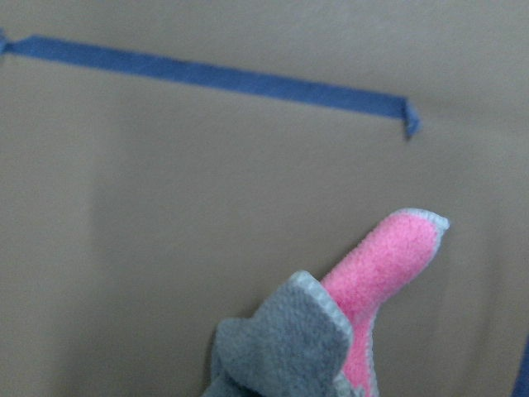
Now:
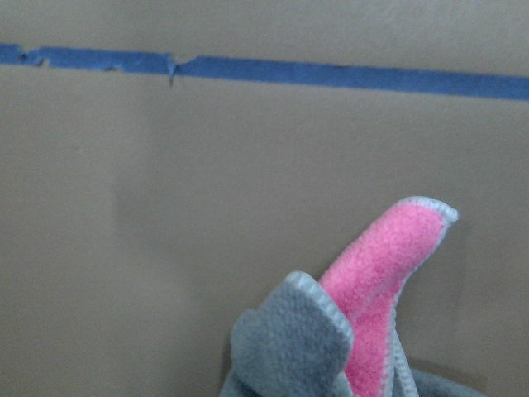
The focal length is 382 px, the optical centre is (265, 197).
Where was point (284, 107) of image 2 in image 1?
[120, 99]
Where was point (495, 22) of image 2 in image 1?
[326, 33]
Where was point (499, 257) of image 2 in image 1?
[322, 260]
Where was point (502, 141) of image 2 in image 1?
[328, 149]
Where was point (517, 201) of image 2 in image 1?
[339, 207]
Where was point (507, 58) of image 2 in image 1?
[336, 69]
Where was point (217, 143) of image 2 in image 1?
[49, 130]
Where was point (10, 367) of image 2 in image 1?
out of view
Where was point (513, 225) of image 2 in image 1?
[335, 230]
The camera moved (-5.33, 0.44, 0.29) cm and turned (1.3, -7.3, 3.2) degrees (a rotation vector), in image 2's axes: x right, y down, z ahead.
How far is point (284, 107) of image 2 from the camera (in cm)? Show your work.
In image 1: (120, 99)
Lens distortion: small
With the camera's turn undone = (120, 99) rotated by (-1.3, 7.3, -3.2) degrees = (169, 118)
Disparity in x = 169 - 284 = -115 px
Pixels from centre = 169 - 265 = -96 px
Depth = (focal length * move right - pixels from centre * move ahead) / disparity = (382 * (-5.33) - (-96) * 0.29) / (-115) = (-2036.06 - (-27.84)) / (-115) = -2008.22 / (-115) = 17.5 cm
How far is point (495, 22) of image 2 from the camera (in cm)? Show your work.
In image 1: (326, 33)
Lens distortion: small
With the camera's turn undone = (326, 33) rotated by (-1.3, 7.3, -3.2) degrees = (367, 34)
Disparity in x = 367 - 495 = -128 px
Pixels from centre = 367 - 265 = 102 px
Depth = (focal length * move right - pixels from centre * move ahead) / disparity = (382 * (-5.33) - 102 * 0.29) / (-128) = (-2036.06 - 29.58) / (-128) = -2065.64 / (-128) = 16.1 cm
